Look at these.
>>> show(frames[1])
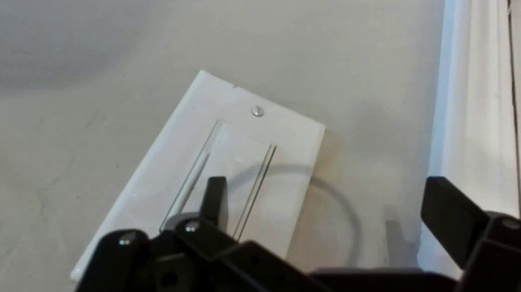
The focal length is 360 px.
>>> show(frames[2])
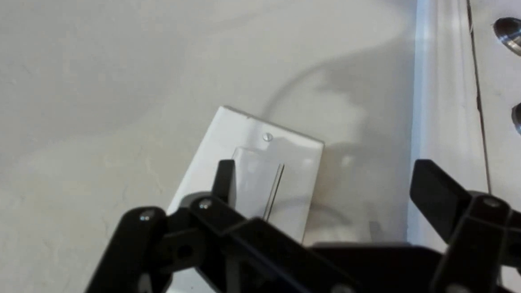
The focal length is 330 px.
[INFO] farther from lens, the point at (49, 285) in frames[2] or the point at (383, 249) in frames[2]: the point at (49, 285) in frames[2]
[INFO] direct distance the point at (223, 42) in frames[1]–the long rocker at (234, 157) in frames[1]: 8.5 centimetres
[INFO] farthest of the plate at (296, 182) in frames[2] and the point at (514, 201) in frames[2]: the point at (514, 201) in frames[2]
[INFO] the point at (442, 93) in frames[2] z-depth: 28.1 centimetres
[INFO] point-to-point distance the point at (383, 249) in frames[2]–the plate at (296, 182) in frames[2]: 11.8 centimetres
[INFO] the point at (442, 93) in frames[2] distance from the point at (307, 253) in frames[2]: 25.5 centimetres
